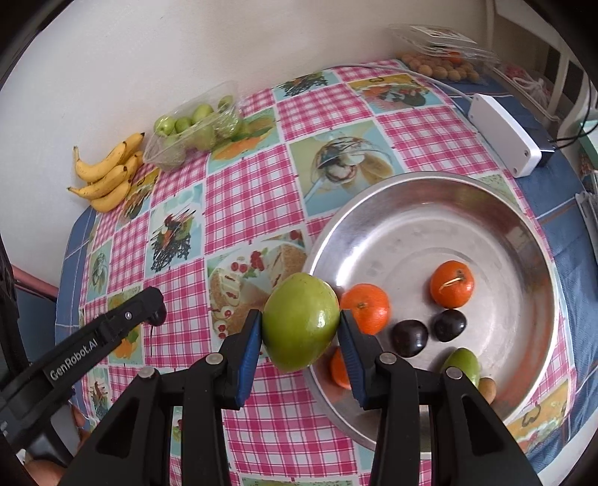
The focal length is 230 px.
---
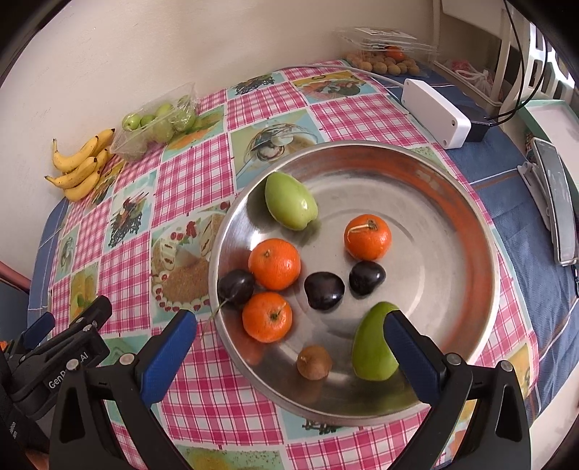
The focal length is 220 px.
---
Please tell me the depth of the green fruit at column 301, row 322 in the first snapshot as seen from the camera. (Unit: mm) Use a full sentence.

The green fruit at column 301, row 322 in the first snapshot has a depth from the camera of 102 millimeters.

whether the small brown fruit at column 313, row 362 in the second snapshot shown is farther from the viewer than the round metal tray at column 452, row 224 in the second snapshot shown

no

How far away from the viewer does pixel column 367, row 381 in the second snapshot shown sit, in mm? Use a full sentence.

The z-distance from the camera to pixel column 367, row 381 in the second snapshot shown is 133 millimeters.

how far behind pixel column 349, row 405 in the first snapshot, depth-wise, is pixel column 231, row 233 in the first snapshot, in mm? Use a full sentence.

Depth-wise, pixel column 231, row 233 in the first snapshot exceeds pixel column 349, row 405 in the first snapshot by 107 millimeters.

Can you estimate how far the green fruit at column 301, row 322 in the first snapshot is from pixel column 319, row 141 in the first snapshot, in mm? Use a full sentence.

Taking depth into account, pixel column 319, row 141 in the first snapshot and the green fruit at column 301, row 322 in the first snapshot are 228 millimeters apart.

